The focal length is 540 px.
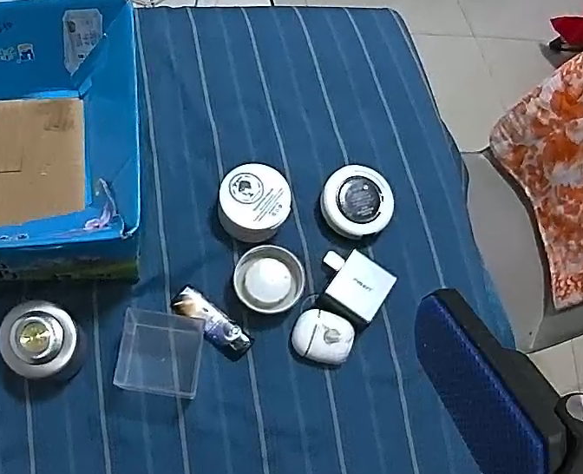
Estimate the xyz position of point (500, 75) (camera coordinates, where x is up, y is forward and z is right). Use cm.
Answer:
(49.8, 162.3, 71.1)

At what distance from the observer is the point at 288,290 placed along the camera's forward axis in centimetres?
47.5

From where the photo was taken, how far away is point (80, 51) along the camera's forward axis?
1.570 ft

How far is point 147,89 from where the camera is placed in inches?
21.18

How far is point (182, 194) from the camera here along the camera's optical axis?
0.506m

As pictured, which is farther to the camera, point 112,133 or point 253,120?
point 253,120

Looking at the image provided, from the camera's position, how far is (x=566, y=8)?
72.63 inches

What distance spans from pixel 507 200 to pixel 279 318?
24.03 inches

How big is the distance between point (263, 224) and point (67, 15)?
0.274 meters

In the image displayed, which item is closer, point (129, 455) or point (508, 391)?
point (508, 391)

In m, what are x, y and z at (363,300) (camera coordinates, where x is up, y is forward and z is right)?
(-0.058, 0.477, 0.065)

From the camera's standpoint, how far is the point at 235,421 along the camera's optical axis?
444 millimetres

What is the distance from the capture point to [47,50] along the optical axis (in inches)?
18.45

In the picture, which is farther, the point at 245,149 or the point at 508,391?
the point at 245,149

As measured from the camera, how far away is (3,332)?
1.262 ft

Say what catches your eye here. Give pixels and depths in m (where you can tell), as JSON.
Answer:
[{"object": "open blue cardboard box", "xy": [121, 105], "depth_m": 0.432}, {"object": "white square box", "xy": [359, 287], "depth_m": 0.480}, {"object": "white oval case", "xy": [323, 337], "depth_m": 0.465}, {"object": "small dark tube", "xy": [212, 322], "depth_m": 0.463}, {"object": "clear plastic box", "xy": [160, 350]}, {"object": "open tin", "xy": [268, 280], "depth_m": 0.474}]

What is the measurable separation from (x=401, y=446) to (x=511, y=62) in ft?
5.100

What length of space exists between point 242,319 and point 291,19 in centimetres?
36.5
